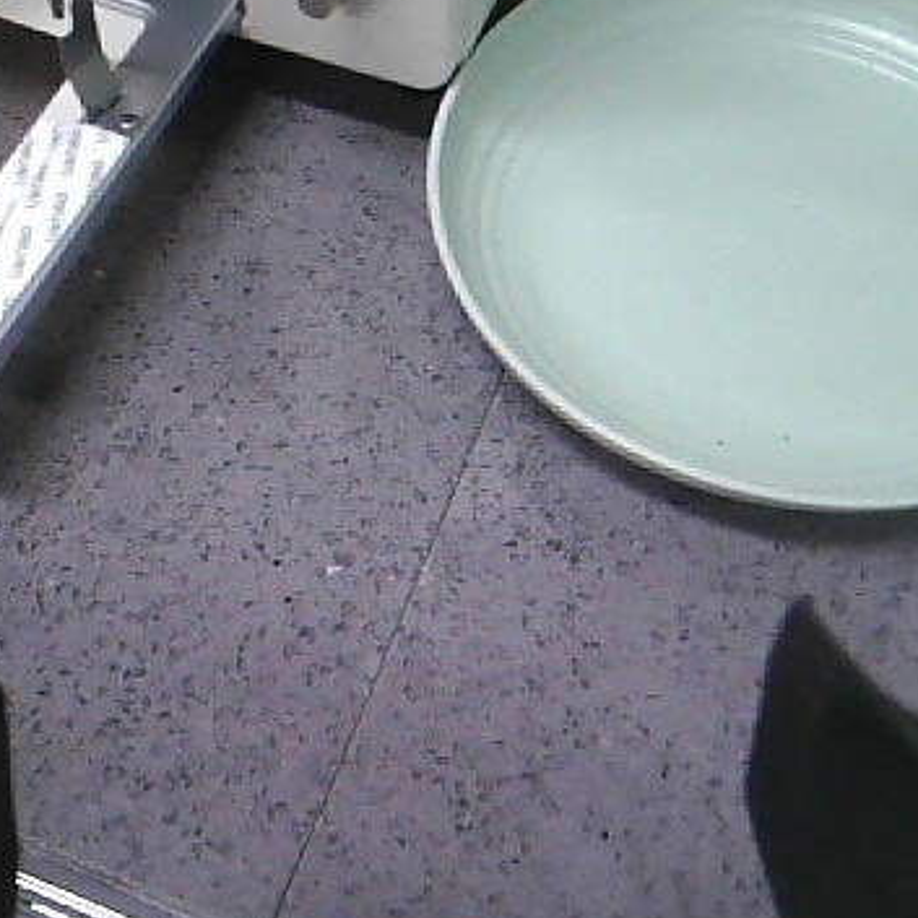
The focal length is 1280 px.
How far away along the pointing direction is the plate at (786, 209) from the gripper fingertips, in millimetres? ~271 mm
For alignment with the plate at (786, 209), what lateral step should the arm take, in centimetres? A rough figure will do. right 12 cm
